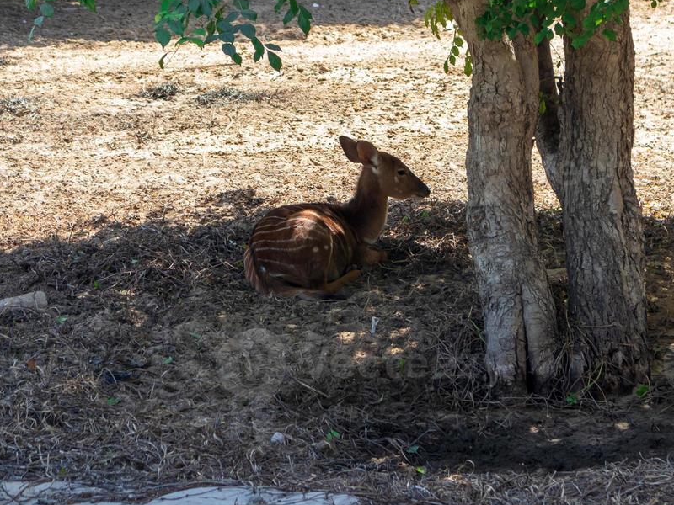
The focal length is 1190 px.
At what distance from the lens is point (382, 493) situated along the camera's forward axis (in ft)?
12.2

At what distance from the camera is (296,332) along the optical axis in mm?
5410

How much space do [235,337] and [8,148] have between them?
357 cm

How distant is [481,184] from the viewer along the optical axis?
16.8 feet

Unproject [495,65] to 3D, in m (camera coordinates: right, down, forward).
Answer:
(0.66, -0.78, 4.93)

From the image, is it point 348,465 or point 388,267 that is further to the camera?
point 388,267

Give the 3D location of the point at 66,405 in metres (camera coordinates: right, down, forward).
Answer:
(-1.05, 0.59, 4.63)

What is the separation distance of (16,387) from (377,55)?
22.2 feet

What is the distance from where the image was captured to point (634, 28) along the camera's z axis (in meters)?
11.5

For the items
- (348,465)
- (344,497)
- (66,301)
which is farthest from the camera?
(66,301)

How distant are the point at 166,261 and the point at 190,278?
23 centimetres

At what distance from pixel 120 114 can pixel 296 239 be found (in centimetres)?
383

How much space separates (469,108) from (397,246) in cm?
145

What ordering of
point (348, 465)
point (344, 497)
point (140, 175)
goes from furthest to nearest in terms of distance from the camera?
point (140, 175) > point (348, 465) > point (344, 497)

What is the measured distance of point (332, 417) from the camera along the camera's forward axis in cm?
475

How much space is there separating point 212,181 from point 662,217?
2.70 m

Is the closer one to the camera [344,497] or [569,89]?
[344,497]

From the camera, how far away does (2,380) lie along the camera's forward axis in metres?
4.79

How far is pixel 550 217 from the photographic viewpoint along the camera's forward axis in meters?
6.59

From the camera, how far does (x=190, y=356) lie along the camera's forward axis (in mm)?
5189

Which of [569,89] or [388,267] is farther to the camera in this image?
[388,267]

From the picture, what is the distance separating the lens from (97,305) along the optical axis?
557 cm

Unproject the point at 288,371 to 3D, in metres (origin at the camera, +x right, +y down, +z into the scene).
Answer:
(-0.21, 0.50, 5.08)
